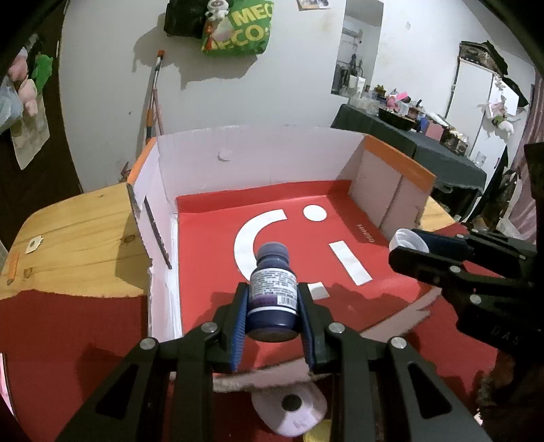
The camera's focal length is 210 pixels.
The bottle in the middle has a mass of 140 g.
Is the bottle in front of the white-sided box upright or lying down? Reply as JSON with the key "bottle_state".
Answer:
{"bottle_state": "upright"}
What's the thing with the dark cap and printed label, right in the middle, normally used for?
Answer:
It's a bottle, normally used for holding and pouring liquid.
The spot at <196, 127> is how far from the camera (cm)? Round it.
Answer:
That's 105 cm.
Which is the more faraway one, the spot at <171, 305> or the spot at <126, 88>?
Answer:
It's the spot at <126, 88>.
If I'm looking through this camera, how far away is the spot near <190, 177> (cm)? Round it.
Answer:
23 cm.
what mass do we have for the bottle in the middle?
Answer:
140 g
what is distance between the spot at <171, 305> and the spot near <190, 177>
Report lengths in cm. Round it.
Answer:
Just about 15 cm.
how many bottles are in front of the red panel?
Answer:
There is one bottle in front of the red panel.
